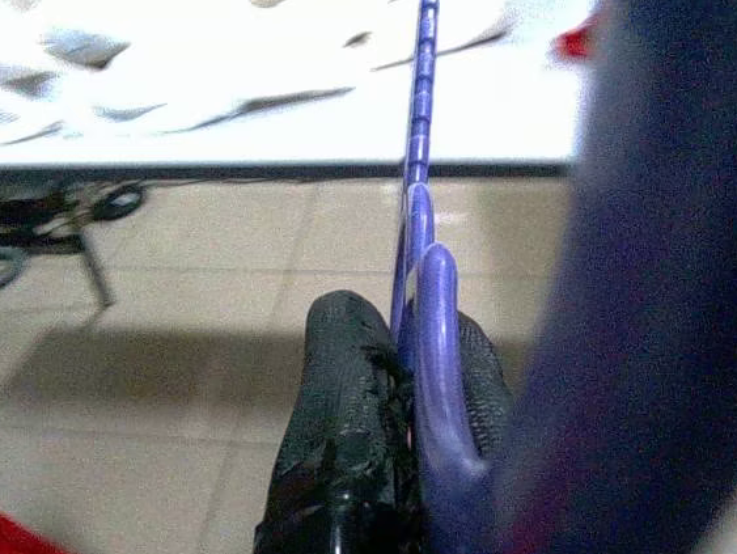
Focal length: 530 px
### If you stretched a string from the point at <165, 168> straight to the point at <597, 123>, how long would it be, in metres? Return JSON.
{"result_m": 0.352}

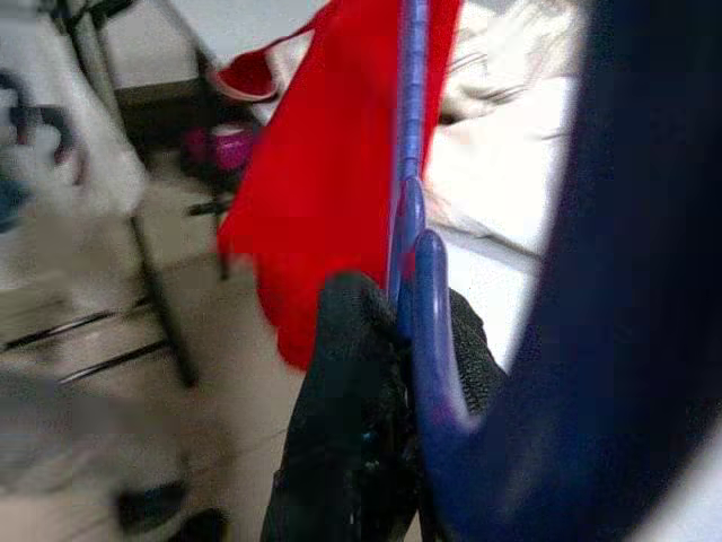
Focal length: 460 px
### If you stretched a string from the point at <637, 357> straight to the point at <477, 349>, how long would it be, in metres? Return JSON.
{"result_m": 0.021}

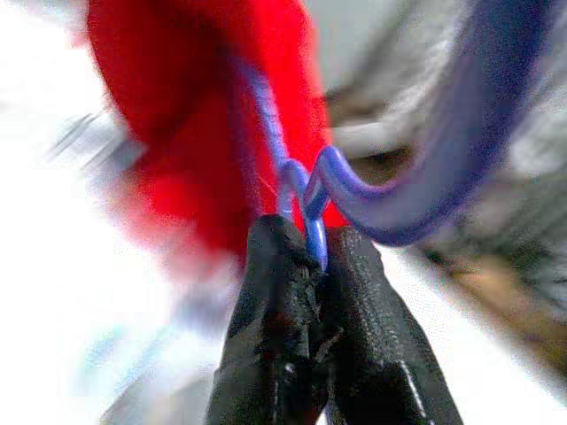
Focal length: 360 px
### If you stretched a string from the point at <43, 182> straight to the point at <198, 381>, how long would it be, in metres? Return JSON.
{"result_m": 0.157}

